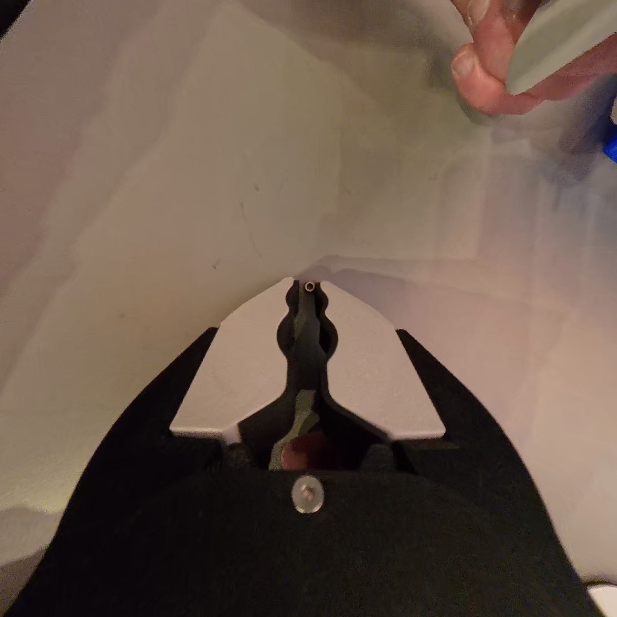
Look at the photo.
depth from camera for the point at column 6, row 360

The point at column 6, row 360 sits about 13.9 centimetres away.

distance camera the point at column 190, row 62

Estimated at 16.4 centimetres.

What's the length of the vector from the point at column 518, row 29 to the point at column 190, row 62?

About 17.0 centimetres, straight-line.

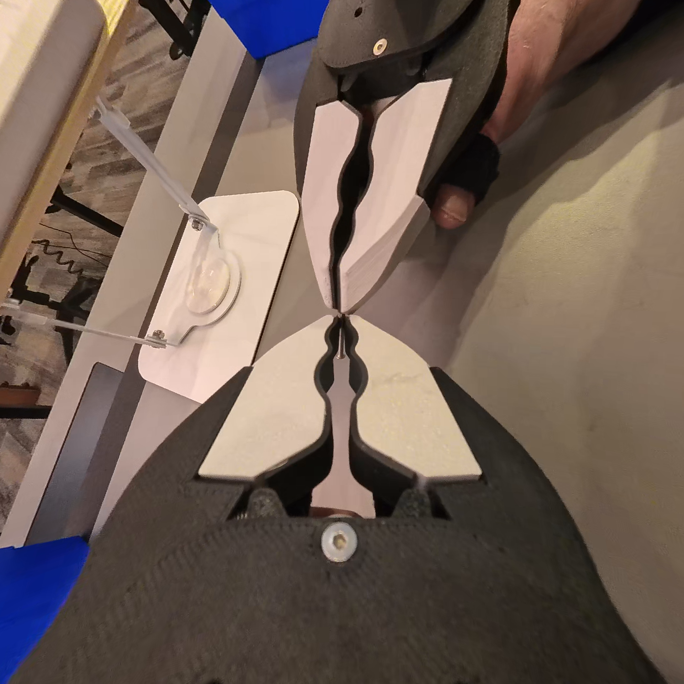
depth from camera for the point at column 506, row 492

The point at column 506, row 492 sits about 6.0 centimetres away.

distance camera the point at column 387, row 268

Estimated at 12.2 centimetres.

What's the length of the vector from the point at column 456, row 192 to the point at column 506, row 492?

About 11.8 centimetres, straight-line.

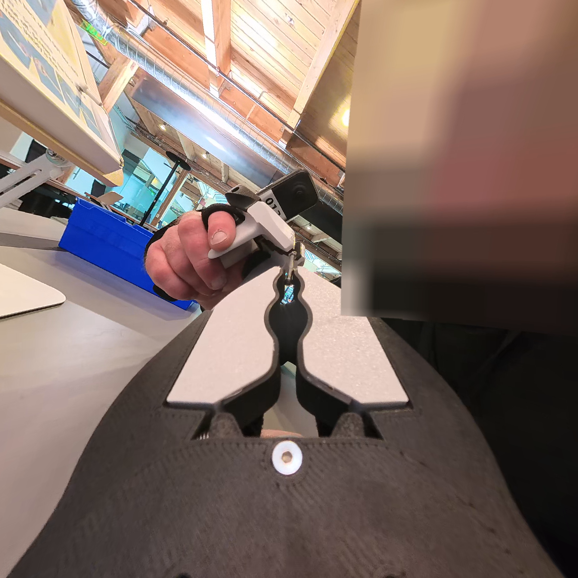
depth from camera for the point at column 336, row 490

The point at column 336, row 490 sits about 4.5 centimetres away.

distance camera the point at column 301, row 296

Estimated at 10.2 centimetres.

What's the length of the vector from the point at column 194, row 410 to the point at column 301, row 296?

About 5.7 centimetres, straight-line.

